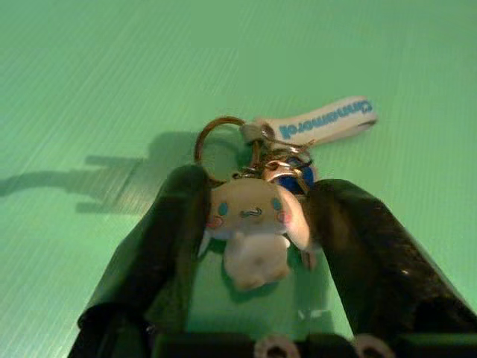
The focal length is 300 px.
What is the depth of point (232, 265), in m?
0.097
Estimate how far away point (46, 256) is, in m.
0.096
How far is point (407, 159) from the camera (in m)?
0.137
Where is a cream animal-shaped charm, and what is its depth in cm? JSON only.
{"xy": [252, 210], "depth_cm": 9.6}
